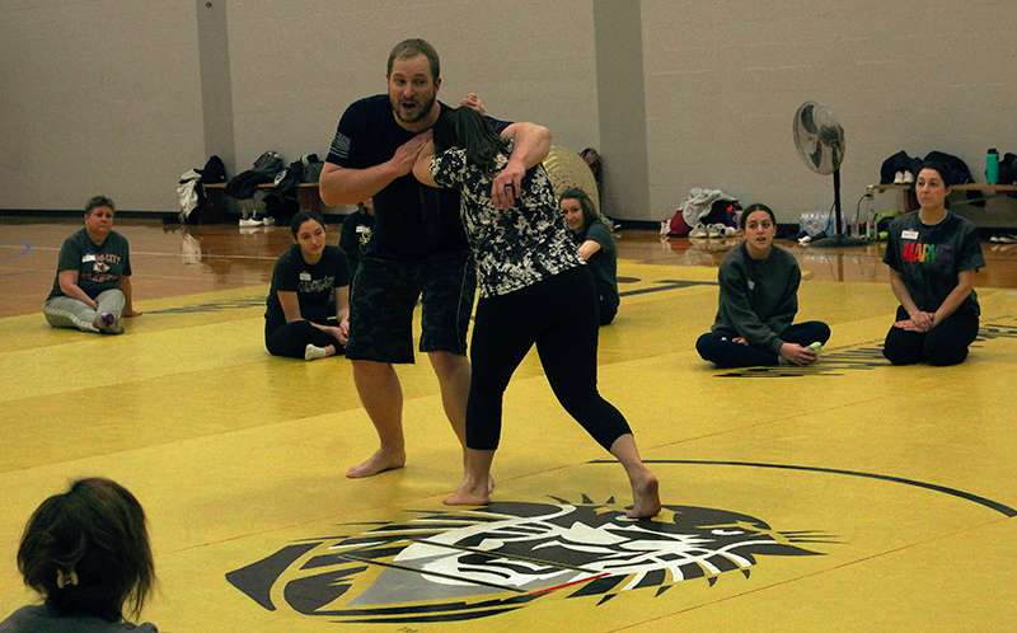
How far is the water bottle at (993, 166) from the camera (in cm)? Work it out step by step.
Endpoints: (993, 148), (991, 184)
Actual size ≈ 34.0 cm
Apparent size = sqrt((993 - 991)^2 + (184 - 148)^2) = 36 px
Focal length ≈ 1590 px
Depth = focal length * actual size / apparent size = 1590 * 34.0 / 36 = 1501.7 cm
